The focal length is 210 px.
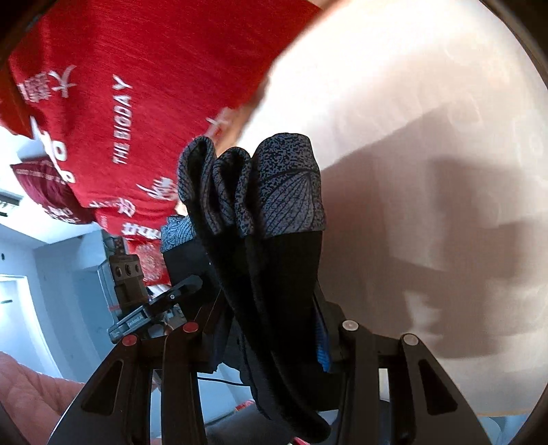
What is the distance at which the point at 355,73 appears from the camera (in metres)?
0.149

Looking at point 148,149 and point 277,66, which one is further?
point 148,149

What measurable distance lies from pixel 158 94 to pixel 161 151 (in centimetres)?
17.9

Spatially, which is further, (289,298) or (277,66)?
(277,66)

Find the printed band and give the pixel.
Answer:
(288, 192)

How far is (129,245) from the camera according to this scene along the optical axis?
4.996 feet

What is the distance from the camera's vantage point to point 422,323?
0.141 meters

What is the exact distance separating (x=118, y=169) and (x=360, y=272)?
61.4 cm

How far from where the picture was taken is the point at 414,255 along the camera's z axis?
0.483 ft

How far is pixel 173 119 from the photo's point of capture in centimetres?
29.8

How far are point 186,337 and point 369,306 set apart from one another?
0.613 feet

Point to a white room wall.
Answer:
(46, 291)

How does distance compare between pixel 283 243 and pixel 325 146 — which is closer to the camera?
pixel 283 243

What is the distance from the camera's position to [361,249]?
0.627ft

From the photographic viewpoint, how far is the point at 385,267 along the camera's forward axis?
0.566 feet

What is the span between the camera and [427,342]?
13.5 centimetres

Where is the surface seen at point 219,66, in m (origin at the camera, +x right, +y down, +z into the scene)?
(-0.062, -0.210, 0.200)

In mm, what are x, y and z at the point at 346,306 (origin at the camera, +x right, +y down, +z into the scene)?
(88, 84, 216)

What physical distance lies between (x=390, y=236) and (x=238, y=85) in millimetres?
267

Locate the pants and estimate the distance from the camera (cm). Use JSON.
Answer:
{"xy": [274, 274], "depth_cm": 8.7}
